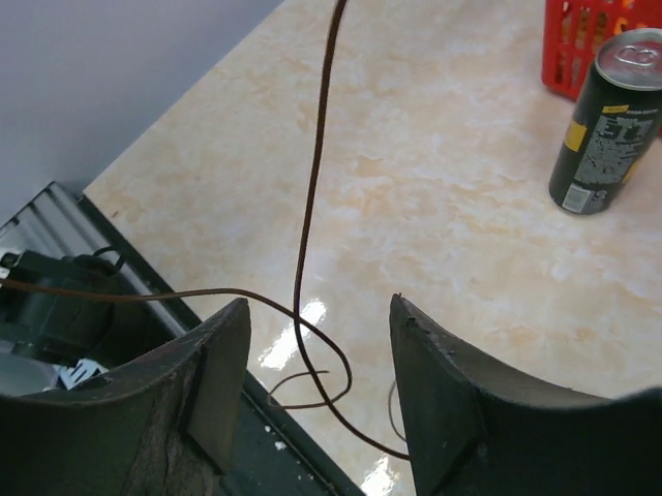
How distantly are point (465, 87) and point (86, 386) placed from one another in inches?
19.20

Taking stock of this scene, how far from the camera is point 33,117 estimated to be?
523 millimetres

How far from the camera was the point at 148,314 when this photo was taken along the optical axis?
0.419 meters

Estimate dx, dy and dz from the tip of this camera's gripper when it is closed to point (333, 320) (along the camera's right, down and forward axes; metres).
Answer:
(0.006, 0.046, 0.235)

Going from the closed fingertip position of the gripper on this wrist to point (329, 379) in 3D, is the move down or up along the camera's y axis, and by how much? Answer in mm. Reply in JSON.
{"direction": "down", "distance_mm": 94}

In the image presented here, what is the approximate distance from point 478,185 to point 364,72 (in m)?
0.223

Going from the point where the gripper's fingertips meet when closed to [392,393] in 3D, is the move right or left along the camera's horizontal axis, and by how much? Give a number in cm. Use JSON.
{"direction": "right", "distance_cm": 5.6}

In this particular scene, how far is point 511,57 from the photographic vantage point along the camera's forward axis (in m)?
0.465

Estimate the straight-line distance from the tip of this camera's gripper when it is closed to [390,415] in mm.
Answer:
226

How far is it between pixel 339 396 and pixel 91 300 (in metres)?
0.221

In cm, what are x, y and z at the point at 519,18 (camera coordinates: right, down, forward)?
(23.0, -28.4, 48.8)

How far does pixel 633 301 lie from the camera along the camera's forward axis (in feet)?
1.062

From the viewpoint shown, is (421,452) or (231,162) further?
(231,162)

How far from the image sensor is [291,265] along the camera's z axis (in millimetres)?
422

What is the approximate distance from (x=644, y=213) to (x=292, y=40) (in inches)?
19.16

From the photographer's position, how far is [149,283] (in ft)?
1.508

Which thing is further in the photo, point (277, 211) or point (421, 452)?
point (277, 211)

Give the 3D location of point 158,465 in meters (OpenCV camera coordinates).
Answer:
(-0.029, 0.036, 0.067)

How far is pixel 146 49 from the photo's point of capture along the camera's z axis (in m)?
0.576

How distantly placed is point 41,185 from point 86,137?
0.093 meters

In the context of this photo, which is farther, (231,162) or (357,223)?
(231,162)

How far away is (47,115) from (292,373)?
477 mm

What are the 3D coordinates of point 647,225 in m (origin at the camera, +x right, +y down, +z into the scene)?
(0.273, -0.022, 0.346)

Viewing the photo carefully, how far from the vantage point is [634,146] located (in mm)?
277

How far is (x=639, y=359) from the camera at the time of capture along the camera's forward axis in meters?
0.306

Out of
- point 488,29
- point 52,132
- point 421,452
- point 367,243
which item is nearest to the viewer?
point 421,452

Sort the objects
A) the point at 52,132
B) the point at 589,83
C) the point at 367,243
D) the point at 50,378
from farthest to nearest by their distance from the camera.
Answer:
the point at 52,132
the point at 50,378
the point at 367,243
the point at 589,83
